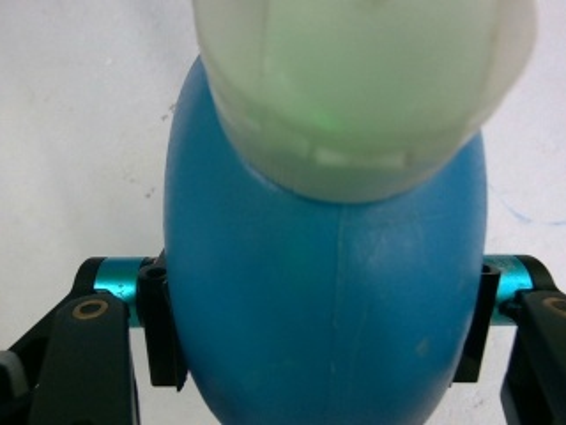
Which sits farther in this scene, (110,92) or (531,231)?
(110,92)

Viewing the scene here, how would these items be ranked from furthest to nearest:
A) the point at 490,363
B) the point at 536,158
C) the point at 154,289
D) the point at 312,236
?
the point at 536,158 > the point at 490,363 > the point at 154,289 > the point at 312,236

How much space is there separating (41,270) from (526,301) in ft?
0.803

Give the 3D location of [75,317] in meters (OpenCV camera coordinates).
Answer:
(-0.035, 0.018, 0.062)

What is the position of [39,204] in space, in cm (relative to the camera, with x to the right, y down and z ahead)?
(-15.4, -0.5, 23.2)

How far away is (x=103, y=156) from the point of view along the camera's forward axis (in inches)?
9.41

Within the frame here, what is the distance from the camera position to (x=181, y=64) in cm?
25.3

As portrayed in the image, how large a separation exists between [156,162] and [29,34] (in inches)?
5.50

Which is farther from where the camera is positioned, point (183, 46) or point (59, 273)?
point (183, 46)

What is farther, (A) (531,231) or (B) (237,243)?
(A) (531,231)

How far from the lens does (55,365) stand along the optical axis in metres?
0.051

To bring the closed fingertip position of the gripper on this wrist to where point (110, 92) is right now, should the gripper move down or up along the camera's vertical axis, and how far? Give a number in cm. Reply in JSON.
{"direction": "up", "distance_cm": 8.8}

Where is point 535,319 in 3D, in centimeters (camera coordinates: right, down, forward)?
(4.0, 1.7, 6.4)

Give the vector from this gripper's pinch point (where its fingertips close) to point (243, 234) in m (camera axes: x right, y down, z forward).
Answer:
(-0.008, -0.005, -0.056)

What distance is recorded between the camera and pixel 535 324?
63 mm

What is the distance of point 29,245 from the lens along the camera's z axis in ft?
0.744

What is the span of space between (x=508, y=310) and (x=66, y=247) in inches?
9.10

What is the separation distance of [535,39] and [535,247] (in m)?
0.133

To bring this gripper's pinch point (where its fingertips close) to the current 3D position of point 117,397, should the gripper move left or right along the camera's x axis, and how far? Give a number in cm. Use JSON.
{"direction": "left", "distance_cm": 2.3}

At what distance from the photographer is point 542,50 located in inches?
9.95

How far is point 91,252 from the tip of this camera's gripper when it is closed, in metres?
0.164

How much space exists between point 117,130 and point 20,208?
0.079 metres

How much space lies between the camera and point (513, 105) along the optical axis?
9.63 inches

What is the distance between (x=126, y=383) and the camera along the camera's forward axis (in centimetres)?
4.9

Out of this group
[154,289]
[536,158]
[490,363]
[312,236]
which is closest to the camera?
[312,236]

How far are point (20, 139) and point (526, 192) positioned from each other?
31.8cm

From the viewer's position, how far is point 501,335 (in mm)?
215
